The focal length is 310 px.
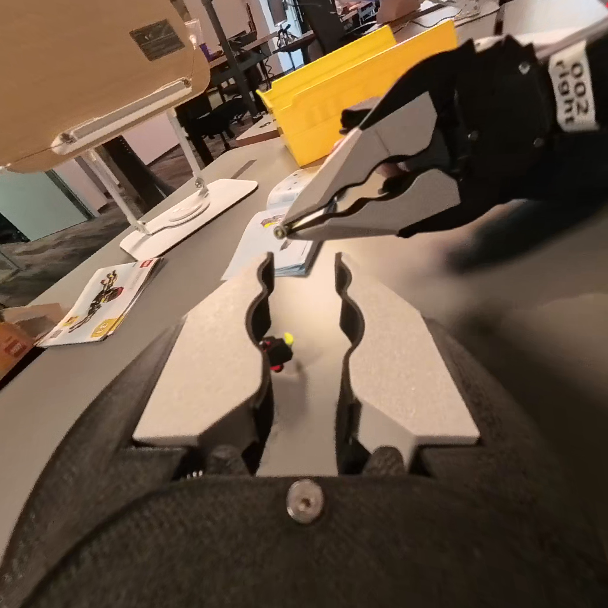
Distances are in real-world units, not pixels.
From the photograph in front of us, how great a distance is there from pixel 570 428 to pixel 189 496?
168mm

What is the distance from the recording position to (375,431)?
7.1 cm

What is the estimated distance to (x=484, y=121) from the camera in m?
0.16

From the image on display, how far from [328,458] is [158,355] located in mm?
124

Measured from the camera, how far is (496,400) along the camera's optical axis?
71 mm

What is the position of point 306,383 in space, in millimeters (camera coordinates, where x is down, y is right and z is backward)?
(52, 3, -210)

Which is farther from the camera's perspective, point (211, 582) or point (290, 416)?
point (290, 416)

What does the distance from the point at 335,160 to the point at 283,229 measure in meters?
0.04

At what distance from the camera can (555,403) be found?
0.496ft

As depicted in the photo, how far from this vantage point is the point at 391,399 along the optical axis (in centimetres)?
7.2

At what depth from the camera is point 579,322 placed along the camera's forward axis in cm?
17.4

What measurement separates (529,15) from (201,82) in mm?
796

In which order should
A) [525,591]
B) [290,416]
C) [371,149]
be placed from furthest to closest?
[290,416]
[371,149]
[525,591]

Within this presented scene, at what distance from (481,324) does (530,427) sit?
0.473 feet

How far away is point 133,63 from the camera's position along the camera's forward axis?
1.388ft

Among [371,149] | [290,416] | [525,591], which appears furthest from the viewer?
[290,416]

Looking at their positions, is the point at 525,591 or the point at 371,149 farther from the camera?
the point at 371,149

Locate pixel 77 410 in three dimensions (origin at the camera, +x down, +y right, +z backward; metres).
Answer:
(0.088, -0.188, -0.272)

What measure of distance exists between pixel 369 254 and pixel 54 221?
15.493 feet

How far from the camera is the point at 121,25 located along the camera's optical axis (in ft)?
1.36

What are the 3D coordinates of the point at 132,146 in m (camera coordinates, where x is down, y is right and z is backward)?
(-2.213, -2.378, -4.322)

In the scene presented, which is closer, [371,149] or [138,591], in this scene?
[138,591]

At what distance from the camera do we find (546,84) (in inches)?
6.26
